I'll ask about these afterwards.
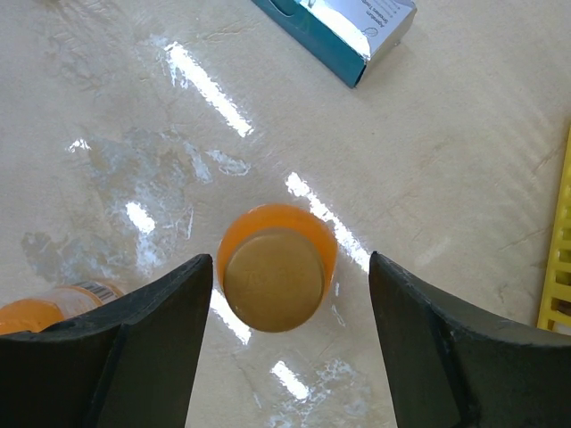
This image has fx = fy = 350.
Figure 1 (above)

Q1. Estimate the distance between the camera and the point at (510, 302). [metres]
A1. 0.251 meters.

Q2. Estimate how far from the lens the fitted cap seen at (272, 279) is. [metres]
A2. 0.130 meters.

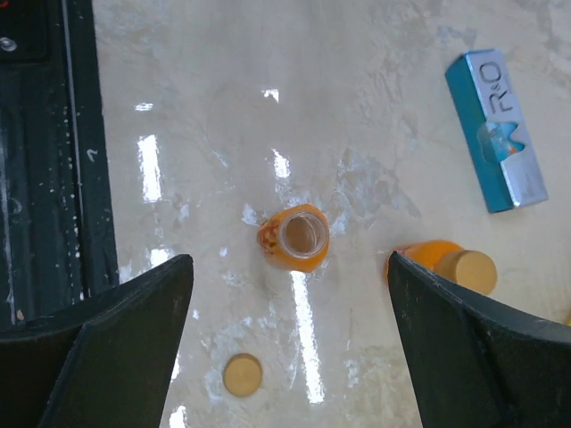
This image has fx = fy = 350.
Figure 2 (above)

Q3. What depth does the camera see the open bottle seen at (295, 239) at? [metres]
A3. 0.279 meters.

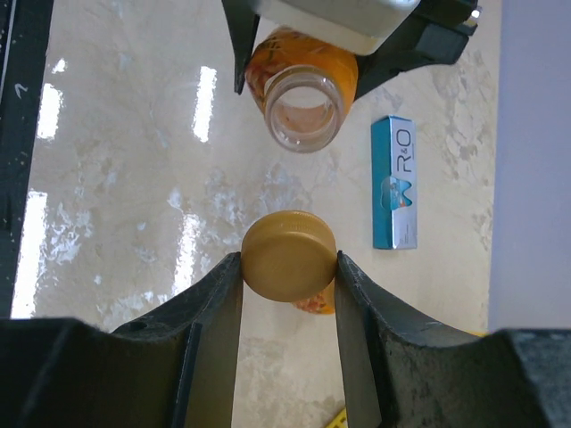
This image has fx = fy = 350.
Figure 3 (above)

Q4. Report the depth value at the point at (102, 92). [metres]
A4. 0.372 meters.

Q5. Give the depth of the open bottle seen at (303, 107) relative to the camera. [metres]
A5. 0.171 meters.

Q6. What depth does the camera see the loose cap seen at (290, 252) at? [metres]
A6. 0.136 meters.

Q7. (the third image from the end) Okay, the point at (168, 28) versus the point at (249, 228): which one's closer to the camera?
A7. The point at (249, 228).

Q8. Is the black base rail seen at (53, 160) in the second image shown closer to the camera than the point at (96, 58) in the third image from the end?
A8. No.

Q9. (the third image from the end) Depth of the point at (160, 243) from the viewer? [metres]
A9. 0.249 meters.

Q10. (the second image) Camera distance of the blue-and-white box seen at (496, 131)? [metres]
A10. 0.395 meters.

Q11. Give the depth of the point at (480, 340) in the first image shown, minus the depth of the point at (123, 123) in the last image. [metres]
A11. -0.319 meters.

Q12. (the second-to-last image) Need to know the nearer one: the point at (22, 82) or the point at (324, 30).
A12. The point at (22, 82).

